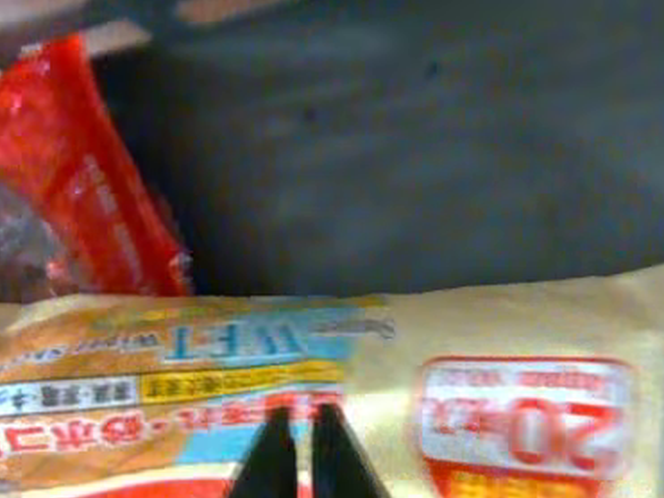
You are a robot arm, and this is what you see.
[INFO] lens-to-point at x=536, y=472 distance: 0.110 m.
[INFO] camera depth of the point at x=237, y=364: 0.113 m.
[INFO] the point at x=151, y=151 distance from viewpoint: 0.152 m.
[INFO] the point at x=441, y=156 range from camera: 0.139 m.
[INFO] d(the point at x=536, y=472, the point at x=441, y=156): 0.070 m.
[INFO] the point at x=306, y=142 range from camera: 0.144 m.
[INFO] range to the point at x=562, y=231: 0.135 m.
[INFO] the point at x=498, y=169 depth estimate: 0.136 m.
